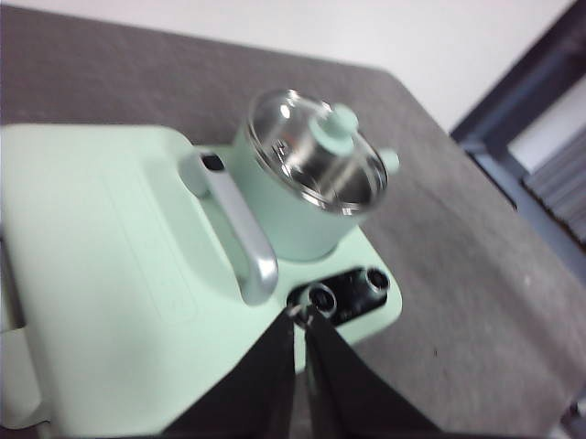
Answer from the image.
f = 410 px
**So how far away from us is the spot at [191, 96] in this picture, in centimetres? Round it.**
60

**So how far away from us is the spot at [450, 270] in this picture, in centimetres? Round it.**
65

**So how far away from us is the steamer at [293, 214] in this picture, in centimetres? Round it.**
36

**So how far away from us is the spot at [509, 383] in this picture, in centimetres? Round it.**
55

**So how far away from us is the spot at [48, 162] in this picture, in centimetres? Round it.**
31

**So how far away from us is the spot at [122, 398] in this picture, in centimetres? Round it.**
24

